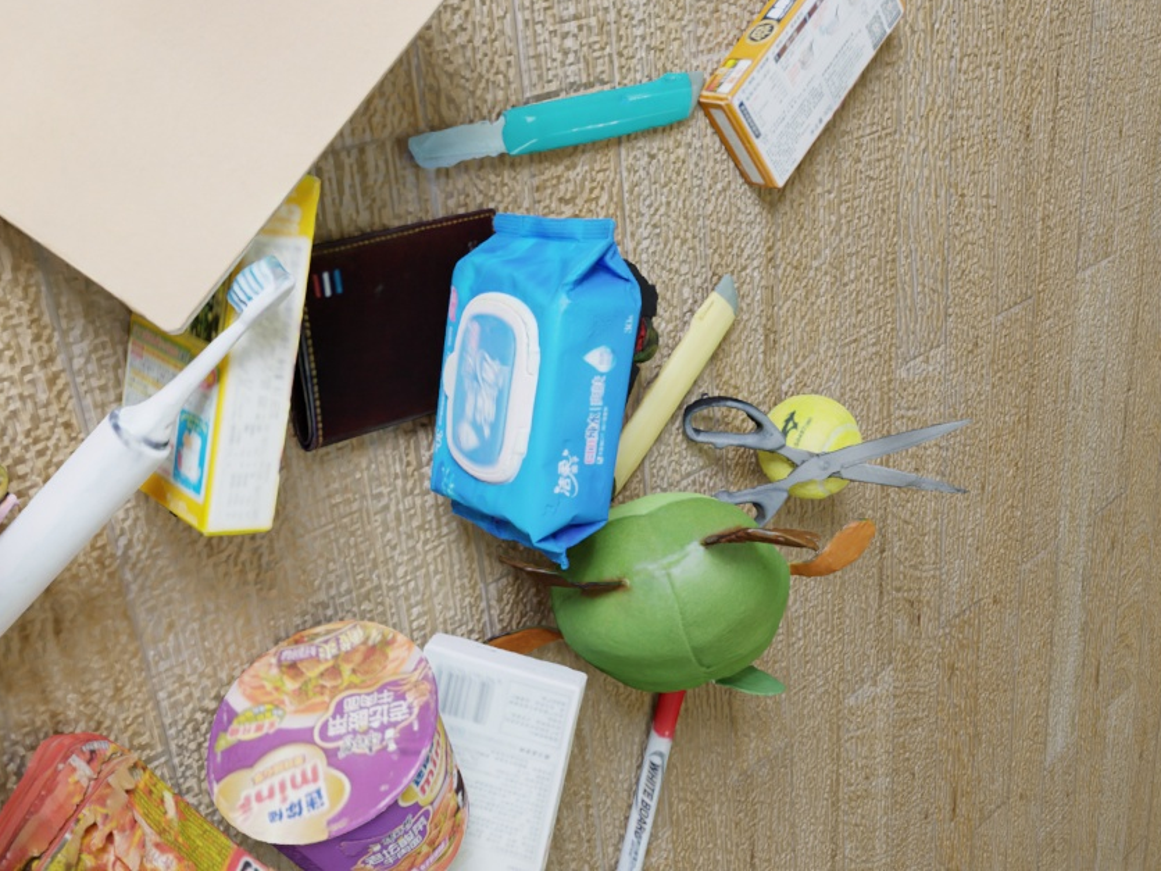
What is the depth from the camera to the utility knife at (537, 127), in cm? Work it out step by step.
Opposite edges: (412, 157), (698, 93)
Physical span across the view ~ 14.8 cm
Apparent span = sqrt((698 - 412)**2 + (157 - 93)**2) = 293 px
Focal length ~ 1270 px
Distance from the camera = focal length * physical span / apparent span = 1270 * 14.8 / 293 = 64.2 cm
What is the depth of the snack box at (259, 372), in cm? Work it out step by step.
Opposite edges: (302, 180), (252, 534)
Physical span across the view ~ 14.1 cm
Apparent span = sqrt((302 - 252)**2 + (534 - 180)**2) = 358 px
Distance from the camera = focal length * physical span / apparent span = 1270 * 14.1 / 358 = 50.0 cm
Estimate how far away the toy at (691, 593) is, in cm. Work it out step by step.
Opposite edges: (509, 563), (873, 526)
Physical span across the view ~ 19.6 cm
Apparent span = sqrt((873 - 509)**2 + (563 - 526)**2) = 366 px
Distance from the camera = focal length * physical span / apparent span = 1270 * 19.6 / 366 = 68.0 cm
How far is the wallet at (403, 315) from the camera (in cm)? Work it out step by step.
Opposite edges: (493, 211), (304, 448)
Physical span across the view ~ 14.4 cm
Apparent span = sqrt((493 - 304)**2 + (448 - 211)**2) = 303 px
Distance from the camera = focal length * physical span / apparent span = 1270 * 14.4 / 303 = 60.4 cm
